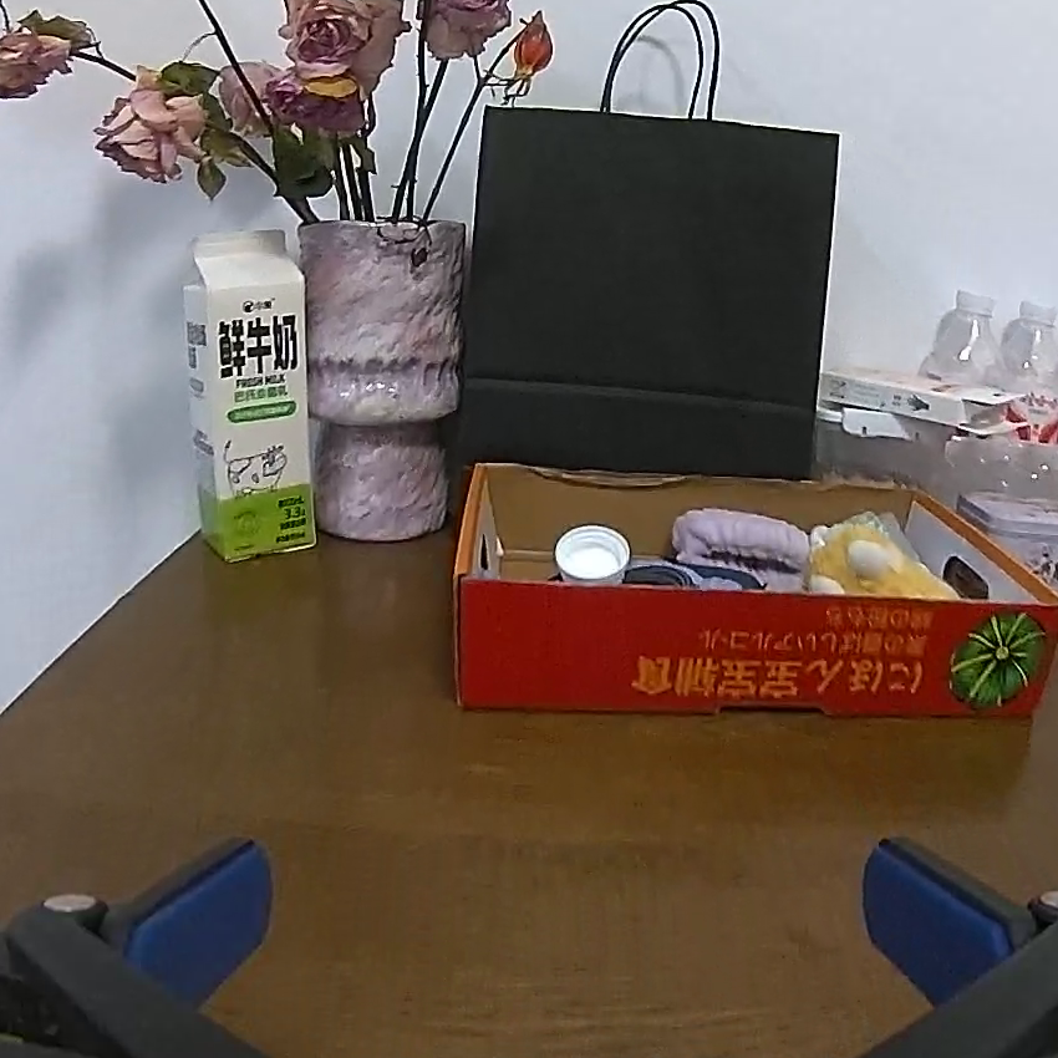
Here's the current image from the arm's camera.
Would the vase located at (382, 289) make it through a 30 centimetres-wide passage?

yes

